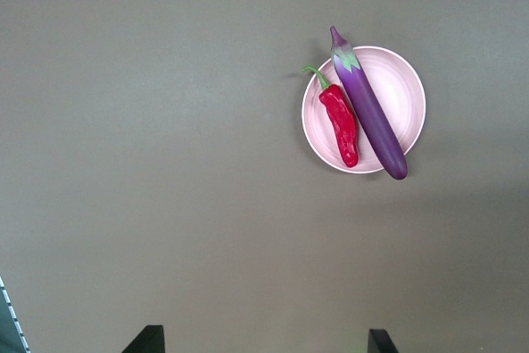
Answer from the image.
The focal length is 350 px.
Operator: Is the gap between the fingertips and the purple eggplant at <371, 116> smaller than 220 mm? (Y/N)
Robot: N
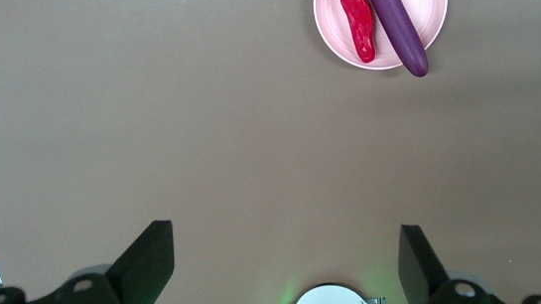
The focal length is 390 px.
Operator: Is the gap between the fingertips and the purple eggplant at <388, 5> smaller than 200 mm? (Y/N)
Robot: N
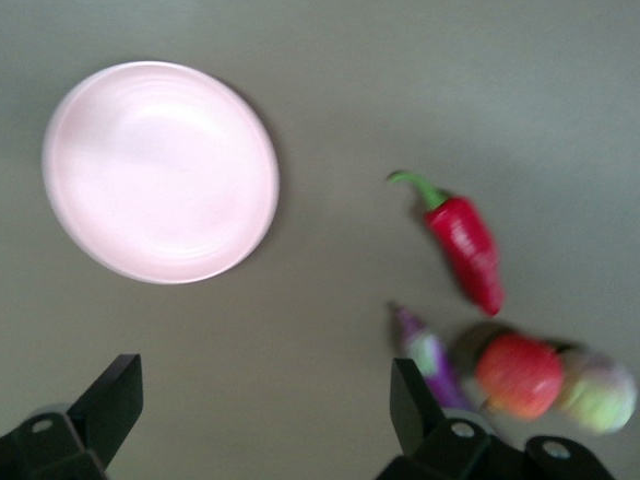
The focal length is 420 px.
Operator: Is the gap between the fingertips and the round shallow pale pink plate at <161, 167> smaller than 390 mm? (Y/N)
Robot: Y
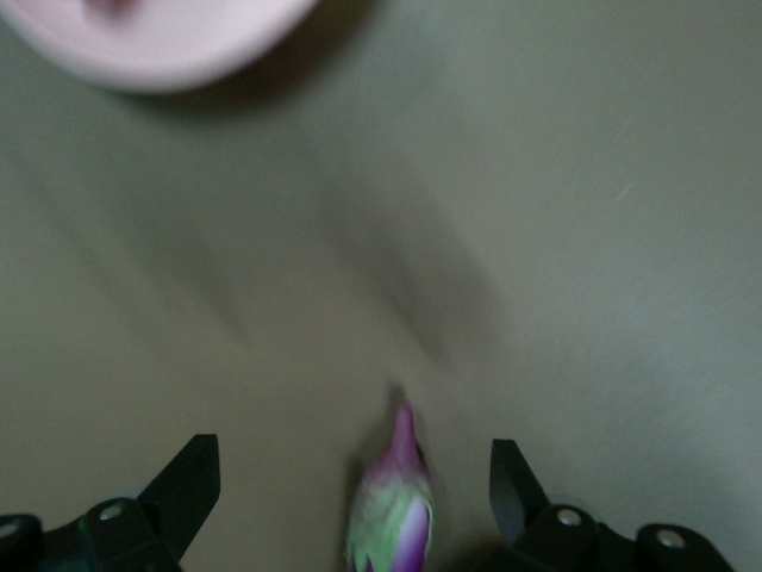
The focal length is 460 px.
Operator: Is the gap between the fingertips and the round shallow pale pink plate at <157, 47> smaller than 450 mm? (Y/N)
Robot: Y
